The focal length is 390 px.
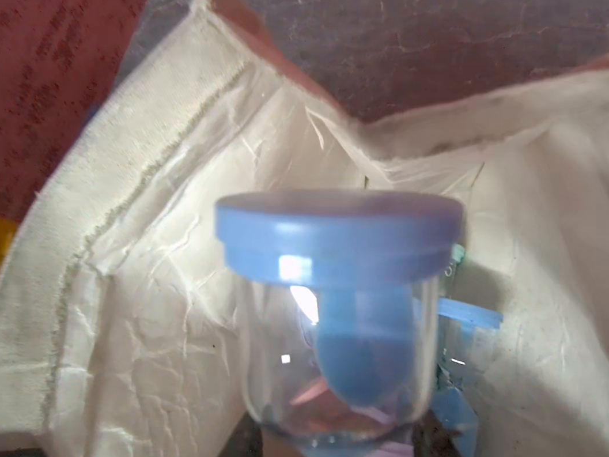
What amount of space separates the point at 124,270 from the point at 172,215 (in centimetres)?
3.8

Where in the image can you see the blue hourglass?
(339, 237)

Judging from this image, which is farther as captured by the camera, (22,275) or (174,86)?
(22,275)

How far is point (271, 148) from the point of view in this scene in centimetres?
18.2

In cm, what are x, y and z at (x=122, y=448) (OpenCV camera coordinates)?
(-8.2, 9.4, 18.6)

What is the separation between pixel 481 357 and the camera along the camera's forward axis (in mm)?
251

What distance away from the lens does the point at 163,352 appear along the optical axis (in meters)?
0.215

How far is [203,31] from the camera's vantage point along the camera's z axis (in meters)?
0.130

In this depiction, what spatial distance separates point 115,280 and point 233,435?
14.6 centimetres

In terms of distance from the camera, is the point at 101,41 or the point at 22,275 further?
the point at 101,41

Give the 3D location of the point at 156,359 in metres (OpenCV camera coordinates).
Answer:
(-0.076, 0.063, 0.211)

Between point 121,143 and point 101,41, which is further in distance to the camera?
point 101,41

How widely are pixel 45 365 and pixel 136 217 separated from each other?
0.070m

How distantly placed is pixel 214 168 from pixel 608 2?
35.2 centimetres

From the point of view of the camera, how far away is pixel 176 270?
0.212m

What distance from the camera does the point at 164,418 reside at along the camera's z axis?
20.0 cm

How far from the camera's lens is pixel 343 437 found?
66 mm

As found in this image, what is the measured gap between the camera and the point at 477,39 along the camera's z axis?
339mm
